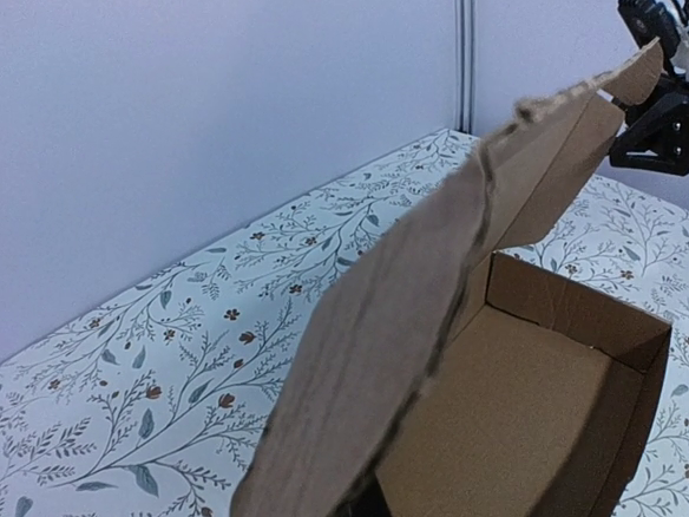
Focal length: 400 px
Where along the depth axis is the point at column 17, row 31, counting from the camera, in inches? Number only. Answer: 9.9
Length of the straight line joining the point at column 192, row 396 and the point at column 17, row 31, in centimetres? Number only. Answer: 39.0
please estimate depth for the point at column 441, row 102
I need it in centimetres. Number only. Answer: 76.2
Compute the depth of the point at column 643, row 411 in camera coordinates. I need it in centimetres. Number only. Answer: 24.2
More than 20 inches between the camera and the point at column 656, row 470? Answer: no
